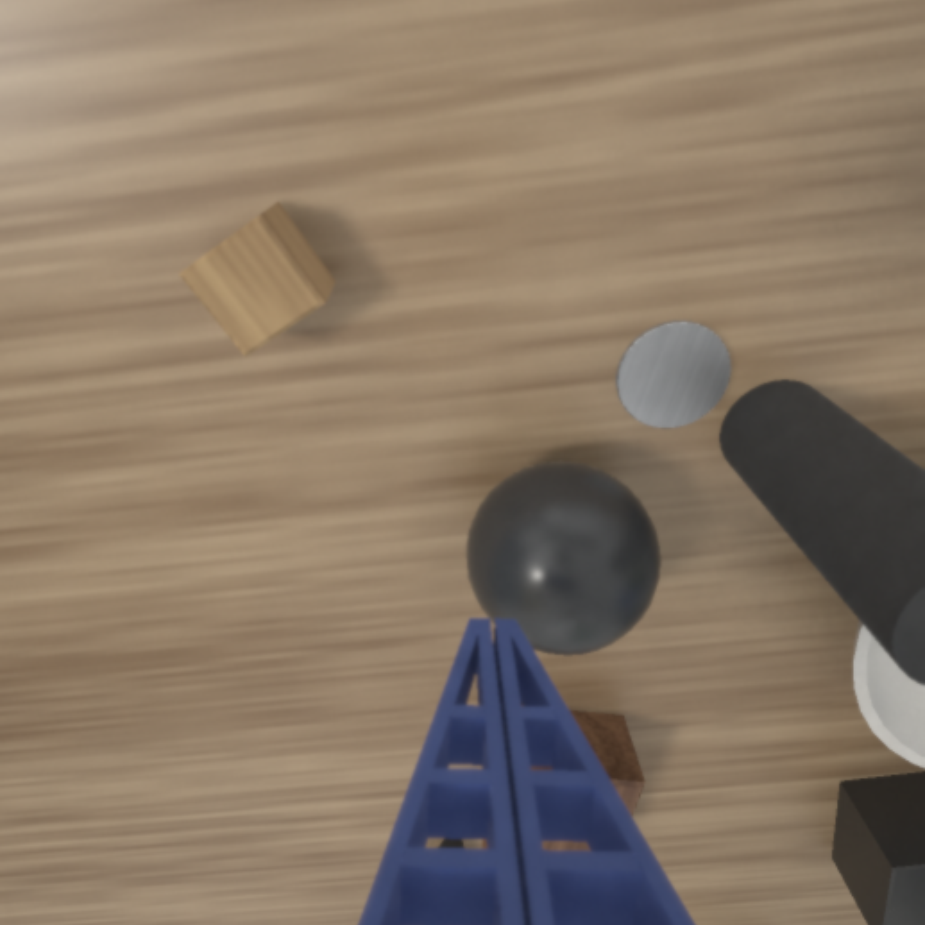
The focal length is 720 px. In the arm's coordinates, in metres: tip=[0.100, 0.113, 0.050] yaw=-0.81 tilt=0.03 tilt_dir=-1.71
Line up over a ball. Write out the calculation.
Ball: pixel (564, 557)
Spot straight below the gripper: (469, 465)
Gap right in the picture ≈ 0.016 m
Gap up in the picture ≈ 0.000 m
Picture right, in the arm's axes = (cos(yaw), sin(yaw)) = (cos(-0.81), sin(-0.81)) = (0.689, -0.724)
Picture up, in the arm's axes = (-sin(yaw), cos(yaw)) = (0.724, 0.689)
Move = gap right * picture right + gap up * picture up = 0.016 * (0.689, -0.724) + 0.000 * (0.724, 0.689) = (0.011, -0.012) m
Target = tip + move = (0.100, 0.113) + (0.011, -0.012) = (0.111, 0.101) m
Length of the move = sqrt(0.011^2 + (-0.012)^2) = 0.016 m
Lined up already (within 0.02 m)? 0.016 < 0.02, so yes
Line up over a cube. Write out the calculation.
Cube: pixel (260, 280)
Spot straight below the gripper: (469, 465)
Gap right in the picture ≈ -0.043 m
Gap up in the picture ≈ 0.049 m
Picture right, in the arm's axes = (cos(yaw), sin(yaw)) = (cos(-0.81), sin(-0.81)) = (0.689, -0.724)
Picture up, in the arm's axes = (-sin(yaw), cos(yaw)) = (0.724, 0.689)
Move = gap right * picture right + gap up * picture up = -0.043 * (0.689, -0.724) + 0.049 * (0.724, 0.689) = (0.006, 0.065) m
Target = tip + move = (0.100, 0.113) + (0.006, 0.065) = (0.106, 0.178) m
Length of the move = sqrt(0.006^2 + 0.065^2) = 0.065 m
Lined up already (within 0.02 m)? 0.065 >= 0.02, so no
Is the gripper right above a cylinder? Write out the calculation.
Cylinder: pixel (840, 505)
Spot straight below the gripper: (469, 465)
Gap right in the picture ≈ 0.062 m
Gap up in the picture ≈ 0.017 m (measured in the arm's xy plane; from this camera angle, the point appears below the landing spot)
Picture right, in the arm's axes = (cos(yaw), sin(yaw)) = (cos(-0.81), sin(-0.81)) = (0.689, -0.724)
Picture up, in the arm's axes = (-sin(yaw), cos(yaw)) = (0.724, 0.689)
Move = gap right * picture right + gap up * picture up = 0.062 * (0.689, -0.724) + 0.017 * (0.724, 0.689) = (0.055, -0.033) m
Target = tip + move = (0.100, 0.113) + (0.055, -0.033) = (0.155, 0.080) m
Length of the move = sqrt(0.055^2 + (-0.033)^2) = 0.064 m
Lined up (within 0.02 m)? 0.064 >= 0.02, so no
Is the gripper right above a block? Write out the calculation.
Block: pixel (884, 850)
Spot straight below the gripper: (469, 465)
Gap right in the picture ≈ 0.119 m
Gap up in the picture ≈ -0.109 m
Picture right, in the arm's axes = (cos(yaw), sin(yaw)) = (cos(-0.81), sin(-0.81)) = (0.689, -0.724)
Picture up, in the arm's axes = (-sin(yaw), cos(yaw)) = (0.724, 0.689)
Move = gap right * picture right + gap up * picture up = 0.119 * (0.689, -0.724) + (-0.109) * (0.724, 0.689) = (0.003, -0.161) m
Target = tip + move = (0.100, 0.113) + (0.003, -0.161) = (0.103, -0.048) m
Length of the move = sqrt(0.003^2 + (-0.161)^2) = 0.161 m
Lined up (within 0.02 m)? 0.161 >= 0.02, so no
